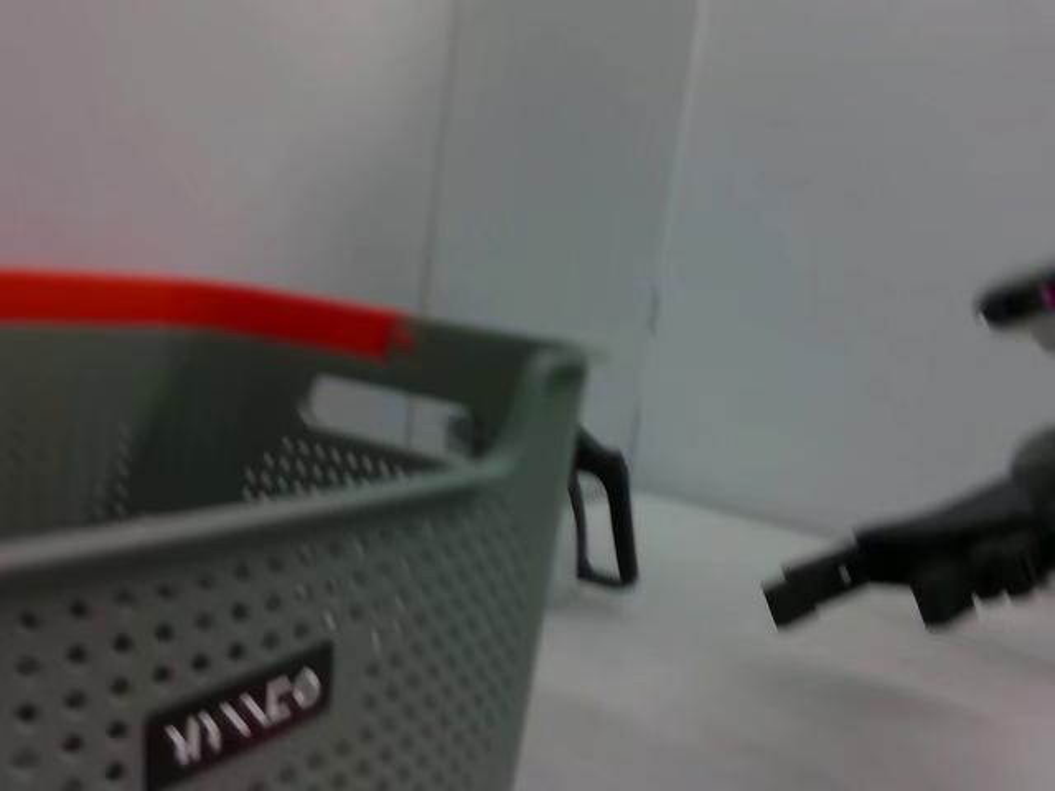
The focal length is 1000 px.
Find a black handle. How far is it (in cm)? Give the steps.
Pixel: (602, 462)
Edges: (595, 441), (608, 587)
Apparent span = sqrt((608 - 595)**2 + (587 - 441)**2) = 147 px
True span ~ 9.7 cm
Distance = focal length * true span / apparent span = 1000 * 9.7 / 147 = 66.0 cm
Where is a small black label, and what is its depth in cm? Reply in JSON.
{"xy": [210, 729], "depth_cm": 24.4}
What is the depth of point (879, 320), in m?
0.898
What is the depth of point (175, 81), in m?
0.507
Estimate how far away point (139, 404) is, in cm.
49.3
